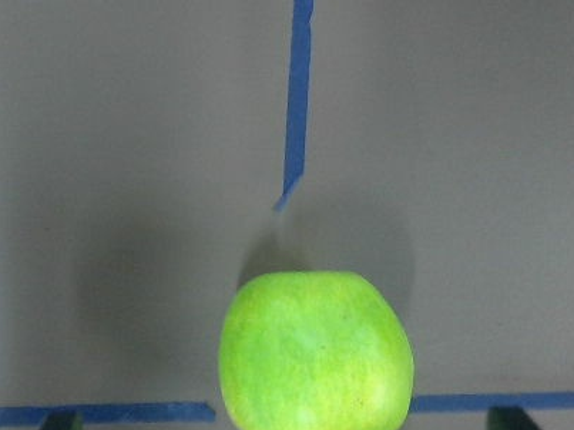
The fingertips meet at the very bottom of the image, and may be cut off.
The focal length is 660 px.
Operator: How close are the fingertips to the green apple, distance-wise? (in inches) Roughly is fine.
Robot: Roughly 4 inches
